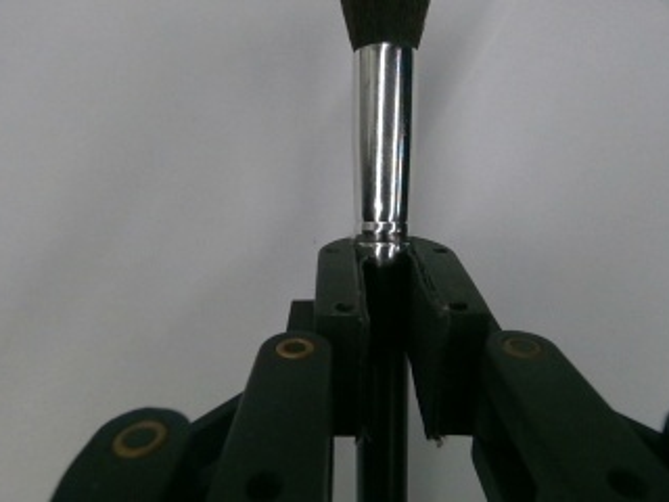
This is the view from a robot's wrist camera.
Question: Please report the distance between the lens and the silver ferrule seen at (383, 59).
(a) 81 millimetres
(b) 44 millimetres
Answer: a

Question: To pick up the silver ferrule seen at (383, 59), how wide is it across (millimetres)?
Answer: 10 millimetres

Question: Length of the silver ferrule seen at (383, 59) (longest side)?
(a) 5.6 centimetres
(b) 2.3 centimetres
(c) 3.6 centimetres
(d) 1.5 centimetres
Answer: c

